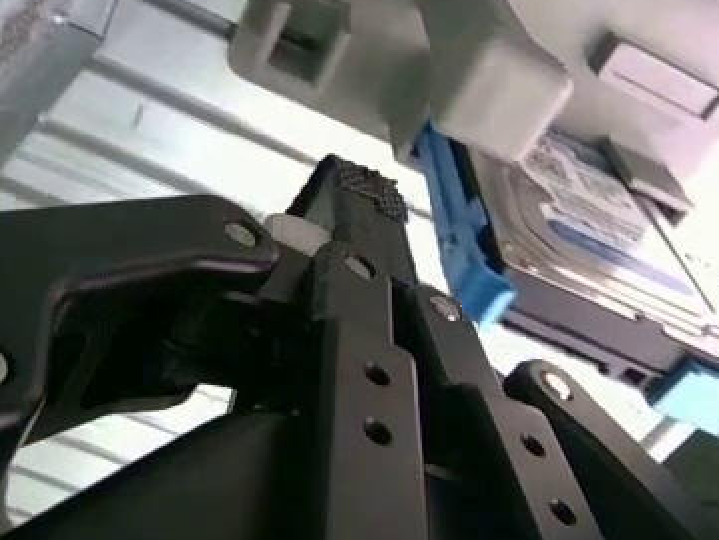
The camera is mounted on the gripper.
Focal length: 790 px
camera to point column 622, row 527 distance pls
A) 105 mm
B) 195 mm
A
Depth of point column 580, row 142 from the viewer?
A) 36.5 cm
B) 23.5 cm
A
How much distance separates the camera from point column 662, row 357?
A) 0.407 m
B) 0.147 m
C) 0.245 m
C
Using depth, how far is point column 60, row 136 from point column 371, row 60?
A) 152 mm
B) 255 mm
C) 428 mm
A
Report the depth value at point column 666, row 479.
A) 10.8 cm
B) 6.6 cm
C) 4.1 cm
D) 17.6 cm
A
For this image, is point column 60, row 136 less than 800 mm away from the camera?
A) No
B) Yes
B
